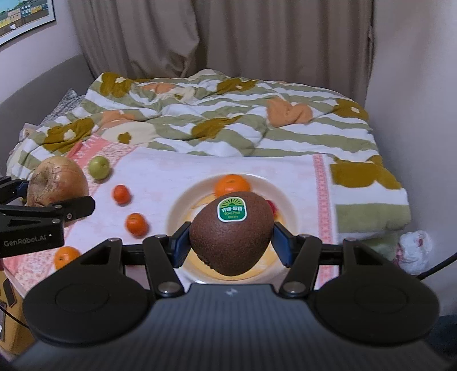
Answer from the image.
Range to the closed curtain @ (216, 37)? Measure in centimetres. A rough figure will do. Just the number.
120
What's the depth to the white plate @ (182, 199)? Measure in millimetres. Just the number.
345
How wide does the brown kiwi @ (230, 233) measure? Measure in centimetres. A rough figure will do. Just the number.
5
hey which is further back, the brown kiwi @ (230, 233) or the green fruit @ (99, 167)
green fruit
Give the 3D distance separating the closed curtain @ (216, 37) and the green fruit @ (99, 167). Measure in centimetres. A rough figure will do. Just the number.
122
